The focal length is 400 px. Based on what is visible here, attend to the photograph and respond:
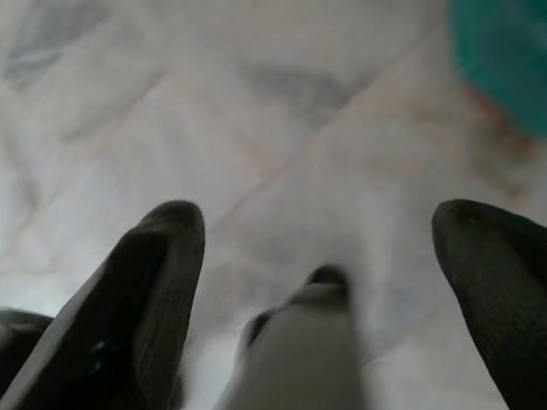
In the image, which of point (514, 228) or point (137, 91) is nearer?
point (514, 228)

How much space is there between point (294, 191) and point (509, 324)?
562mm

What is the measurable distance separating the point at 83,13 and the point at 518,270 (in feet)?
3.015

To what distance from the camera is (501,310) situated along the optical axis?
2.92 inches

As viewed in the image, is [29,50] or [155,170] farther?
[29,50]

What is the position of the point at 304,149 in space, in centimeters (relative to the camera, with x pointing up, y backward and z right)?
(8.9, -63.7, 5.0)

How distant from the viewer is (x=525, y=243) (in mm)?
71

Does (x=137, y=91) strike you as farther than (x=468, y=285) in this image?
Yes

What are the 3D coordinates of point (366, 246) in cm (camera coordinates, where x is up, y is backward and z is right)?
(-6.3, -60.4, 14.0)

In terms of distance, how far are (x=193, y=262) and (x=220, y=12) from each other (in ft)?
2.473

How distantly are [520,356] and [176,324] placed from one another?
2.45 inches

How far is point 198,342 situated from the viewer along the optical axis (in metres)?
0.634

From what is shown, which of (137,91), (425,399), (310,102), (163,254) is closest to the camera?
(163,254)

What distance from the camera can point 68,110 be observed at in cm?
75.7

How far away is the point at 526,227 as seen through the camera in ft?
0.253

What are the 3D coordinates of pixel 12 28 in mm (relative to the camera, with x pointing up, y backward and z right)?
(369, -805, -546)

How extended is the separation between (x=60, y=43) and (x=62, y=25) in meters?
0.040

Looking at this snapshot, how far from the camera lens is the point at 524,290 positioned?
0.221ft

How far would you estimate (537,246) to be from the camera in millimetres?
70

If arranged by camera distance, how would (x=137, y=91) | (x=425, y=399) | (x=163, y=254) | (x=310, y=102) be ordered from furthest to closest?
(x=137, y=91) → (x=310, y=102) → (x=425, y=399) → (x=163, y=254)

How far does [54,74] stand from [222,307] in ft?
1.883

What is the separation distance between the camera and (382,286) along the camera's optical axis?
59.5 cm

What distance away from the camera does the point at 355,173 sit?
618mm
